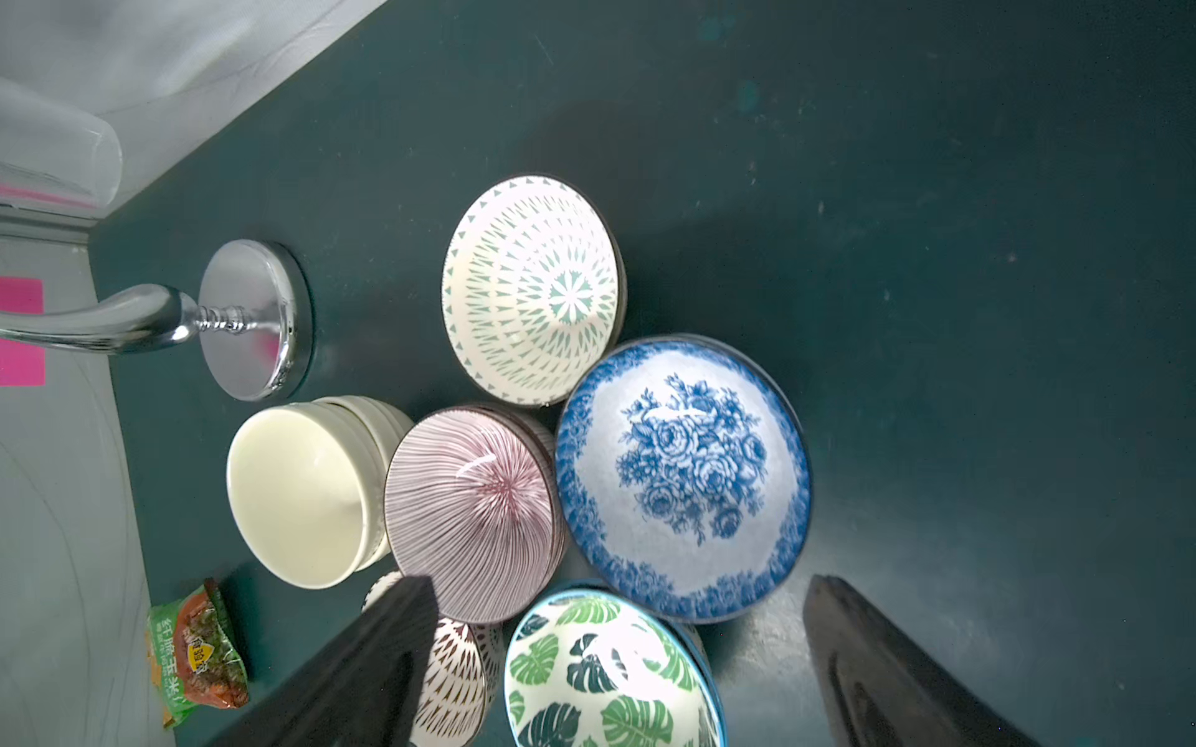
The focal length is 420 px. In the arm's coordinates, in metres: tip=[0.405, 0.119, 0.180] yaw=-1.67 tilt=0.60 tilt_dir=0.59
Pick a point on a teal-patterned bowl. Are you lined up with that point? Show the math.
Teal-patterned bowl: pixel (608, 683)
Where the gripper would land if lowered vertically: (718, 471)
Error right in the picture ≈ -0.068 m
Error up in the picture ≈ -0.134 m
Picture right, in the arm's axes = (cos(yaw), sin(yaw)) = (cos(-1.67), sin(-1.67)) = (-0.099, -0.995)
Picture up, in the arm's axes = (-sin(yaw), cos(yaw)) = (0.995, -0.099)
Move = error right × picture right + error up × picture up = -0.068 × (-0.099, -0.995) + (-0.134) × (0.995, -0.099) = (-0.127, 0.081) m
New position = tip + move = (0.405, 0.119) + (-0.127, 0.081) = (0.278, 0.200) m
Distance to move = √((-0.127)² + 0.081²) = 0.151 m
Lined up (within 0.02 m)? 0.151 ≥ 0.02, so no
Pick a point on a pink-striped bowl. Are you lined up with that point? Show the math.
Pink-striped bowl: pixel (475, 525)
Where the gripper would land if lowered vertically: (718, 471)
Error right in the picture ≈ -0.155 m
Error up in the picture ≈ -0.049 m
Picture right, in the arm's axes = (cos(yaw), sin(yaw)) = (cos(-1.67), sin(-1.67)) = (-0.099, -0.995)
Picture up, in the arm's axes = (-sin(yaw), cos(yaw)) = (0.995, -0.099)
Move = error right × picture right + error up × picture up = -0.155 × (-0.099, -0.995) + (-0.049) × (0.995, -0.099) = (-0.033, 0.159) m
New position = tip + move = (0.405, 0.119) + (-0.033, 0.159) = (0.372, 0.278) m
Distance to move = √((-0.033)² + 0.159²) = 0.162 m
Lined up (within 0.02 m)? 0.162 ≥ 0.02, so no
